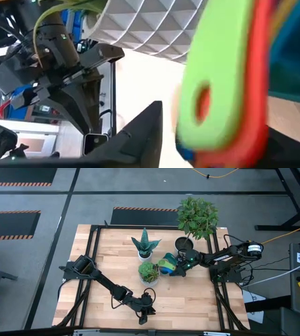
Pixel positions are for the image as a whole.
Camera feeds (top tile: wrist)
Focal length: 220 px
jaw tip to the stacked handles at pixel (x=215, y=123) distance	0.053m
